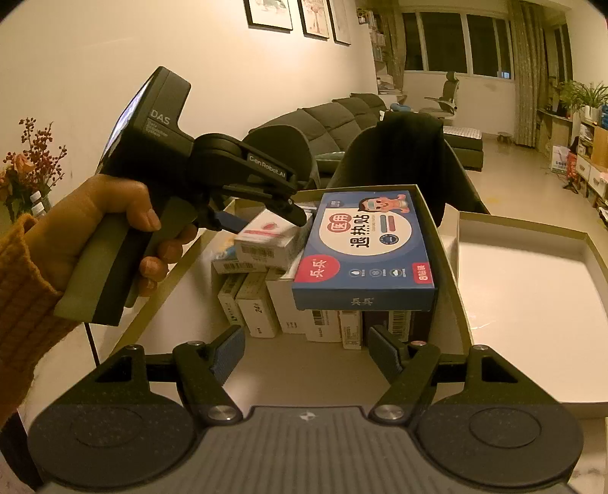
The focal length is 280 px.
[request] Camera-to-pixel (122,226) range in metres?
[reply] 0.146
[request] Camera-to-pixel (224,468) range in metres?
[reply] 0.039
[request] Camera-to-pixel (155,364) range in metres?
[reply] 0.079
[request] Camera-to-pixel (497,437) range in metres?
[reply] 0.040
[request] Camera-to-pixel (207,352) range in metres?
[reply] 0.093
